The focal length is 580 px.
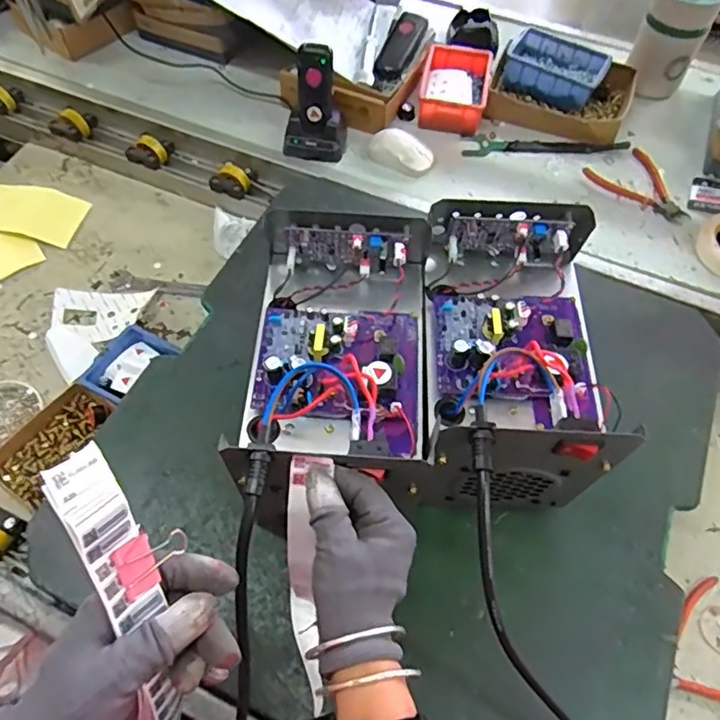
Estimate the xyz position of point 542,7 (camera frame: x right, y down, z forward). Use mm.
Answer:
(411, -794, 1300)

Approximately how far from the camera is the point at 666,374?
653mm

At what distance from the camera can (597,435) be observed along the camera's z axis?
416mm

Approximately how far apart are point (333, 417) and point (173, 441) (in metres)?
0.221

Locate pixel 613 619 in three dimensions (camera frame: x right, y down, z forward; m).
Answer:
(0.239, 0.245, 0.543)

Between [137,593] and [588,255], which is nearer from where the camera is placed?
[137,593]

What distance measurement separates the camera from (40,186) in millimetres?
902

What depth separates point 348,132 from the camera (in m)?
0.857

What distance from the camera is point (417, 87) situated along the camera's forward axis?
2.904ft

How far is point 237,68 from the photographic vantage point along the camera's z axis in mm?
946

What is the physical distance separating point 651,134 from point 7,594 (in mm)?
1031

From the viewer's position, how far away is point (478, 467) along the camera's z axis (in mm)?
396

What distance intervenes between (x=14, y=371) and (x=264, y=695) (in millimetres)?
520

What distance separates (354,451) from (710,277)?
0.586 m

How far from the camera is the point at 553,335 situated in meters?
0.501

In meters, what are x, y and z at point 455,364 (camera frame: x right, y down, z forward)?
(0.082, 0.004, 0.494)

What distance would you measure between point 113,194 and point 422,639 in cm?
77.6

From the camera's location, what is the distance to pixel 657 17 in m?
0.851

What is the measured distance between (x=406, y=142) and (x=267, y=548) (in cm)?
56.4

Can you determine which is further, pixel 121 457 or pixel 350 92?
pixel 350 92

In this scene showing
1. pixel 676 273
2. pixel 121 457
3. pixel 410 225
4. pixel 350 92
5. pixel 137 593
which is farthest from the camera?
pixel 350 92

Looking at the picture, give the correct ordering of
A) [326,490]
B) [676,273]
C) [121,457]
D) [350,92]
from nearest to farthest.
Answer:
[326,490]
[121,457]
[676,273]
[350,92]

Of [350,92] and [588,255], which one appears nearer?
[588,255]
